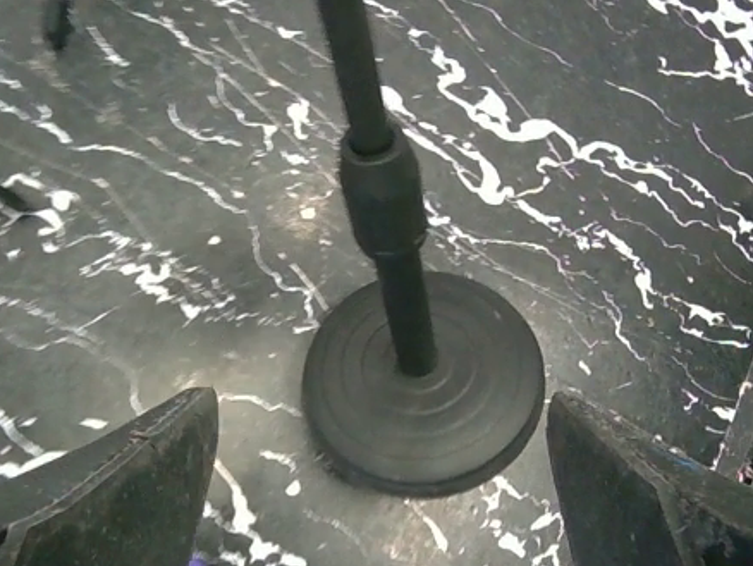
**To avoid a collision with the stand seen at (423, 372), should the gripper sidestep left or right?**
Left

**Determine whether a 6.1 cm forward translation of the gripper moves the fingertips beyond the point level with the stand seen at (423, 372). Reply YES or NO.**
NO

